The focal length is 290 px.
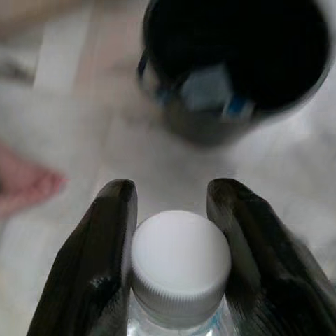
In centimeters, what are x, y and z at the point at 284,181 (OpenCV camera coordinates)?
(28.6, 3.4, 72.2)

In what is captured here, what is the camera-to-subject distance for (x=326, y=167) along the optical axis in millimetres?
737

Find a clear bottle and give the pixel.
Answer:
(181, 261)

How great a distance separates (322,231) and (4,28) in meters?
1.013

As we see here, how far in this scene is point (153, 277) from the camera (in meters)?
0.070

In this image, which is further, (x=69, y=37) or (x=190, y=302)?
(x=69, y=37)

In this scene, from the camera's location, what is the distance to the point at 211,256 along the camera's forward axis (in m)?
0.075

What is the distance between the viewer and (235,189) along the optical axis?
8.2 centimetres

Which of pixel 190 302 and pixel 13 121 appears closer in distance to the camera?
pixel 190 302

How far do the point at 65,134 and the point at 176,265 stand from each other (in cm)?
76.0

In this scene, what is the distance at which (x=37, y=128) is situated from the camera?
786mm

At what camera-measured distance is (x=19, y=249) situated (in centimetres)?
68.2

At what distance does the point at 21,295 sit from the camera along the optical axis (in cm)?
66.4

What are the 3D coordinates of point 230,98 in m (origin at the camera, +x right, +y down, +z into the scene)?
(0.153, -0.170, 0.708)

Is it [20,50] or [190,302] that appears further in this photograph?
[20,50]

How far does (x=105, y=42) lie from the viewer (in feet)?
2.706

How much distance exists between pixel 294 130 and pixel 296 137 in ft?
0.064

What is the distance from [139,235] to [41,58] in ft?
2.954
